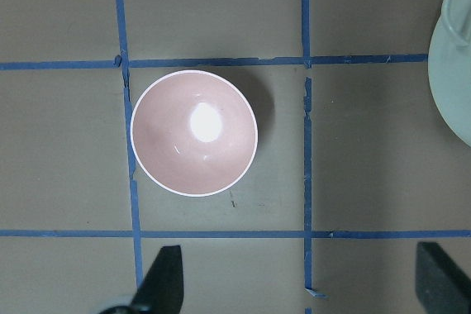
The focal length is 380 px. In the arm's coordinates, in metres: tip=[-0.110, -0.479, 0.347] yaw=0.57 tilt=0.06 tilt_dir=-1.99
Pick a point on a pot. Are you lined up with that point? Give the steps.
Pot: at (463, 83)
Where the gripper would land: (288, 124)
Offset right in the image ≈ 0.174 m
Offset up in the image ≈ 0.058 m
Image right, in the arm's axes = (cos(yaw), sin(yaw)) = (cos(0.57), sin(0.57)) = (0.842, 0.540)
Image up, in the arm's axes = (-sin(yaw), cos(yaw)) = (-0.540, 0.842)
Move = offset right × image right + offset up × image up = 0.174 × (0.842, 0.540) + 0.058 × (-0.540, 0.842) = (0.115, 0.143) m
Target = tip + move = (-0.110, -0.479) + (0.115, 0.143) = (0.005, -0.336) m
Distance to move = √(0.115² + 0.143²) = 0.184 m
Lined up (within 0.02 m)? 0.184 ≥ 0.02, so no
